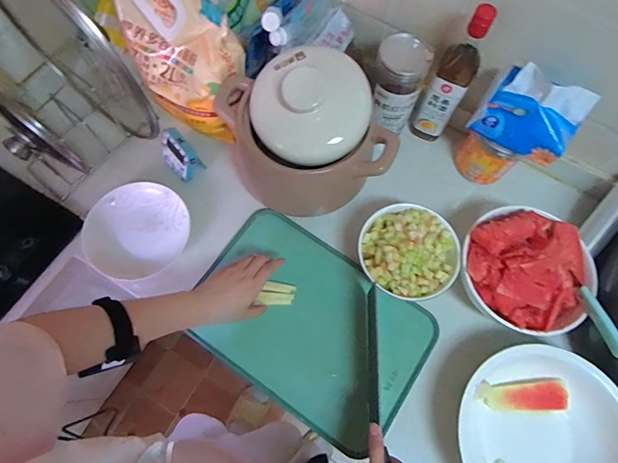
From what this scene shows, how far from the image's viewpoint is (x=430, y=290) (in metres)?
0.574

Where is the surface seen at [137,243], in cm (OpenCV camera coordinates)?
(-28.9, 2.0, 65.2)

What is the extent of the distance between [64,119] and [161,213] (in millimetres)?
275

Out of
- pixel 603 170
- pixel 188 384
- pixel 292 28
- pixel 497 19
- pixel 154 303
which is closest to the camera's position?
pixel 154 303

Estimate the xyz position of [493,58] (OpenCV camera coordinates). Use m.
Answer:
(0.285, -0.268, 0.592)

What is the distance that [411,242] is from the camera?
564 mm

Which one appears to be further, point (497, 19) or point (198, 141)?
point (198, 141)

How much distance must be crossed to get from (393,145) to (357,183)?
11.8 cm

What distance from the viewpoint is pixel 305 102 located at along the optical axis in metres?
0.539

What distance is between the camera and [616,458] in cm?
50.8

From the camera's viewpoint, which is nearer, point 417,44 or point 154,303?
point 154,303

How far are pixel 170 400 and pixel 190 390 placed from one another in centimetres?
6.5

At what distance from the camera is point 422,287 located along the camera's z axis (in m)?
0.574

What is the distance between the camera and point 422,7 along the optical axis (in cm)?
61.2

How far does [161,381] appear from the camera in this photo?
4.057 feet

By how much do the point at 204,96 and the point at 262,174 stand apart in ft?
0.503

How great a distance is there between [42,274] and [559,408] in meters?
0.830

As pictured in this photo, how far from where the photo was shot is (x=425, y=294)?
57.5 centimetres

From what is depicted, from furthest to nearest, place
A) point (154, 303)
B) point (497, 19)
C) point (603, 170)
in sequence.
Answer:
point (603, 170), point (497, 19), point (154, 303)

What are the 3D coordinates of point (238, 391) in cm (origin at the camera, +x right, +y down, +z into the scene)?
(-23.7, 53.4, 128.6)

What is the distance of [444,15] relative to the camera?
1.999 feet

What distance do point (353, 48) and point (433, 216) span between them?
1.072 ft

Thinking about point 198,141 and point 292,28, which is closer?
point 292,28
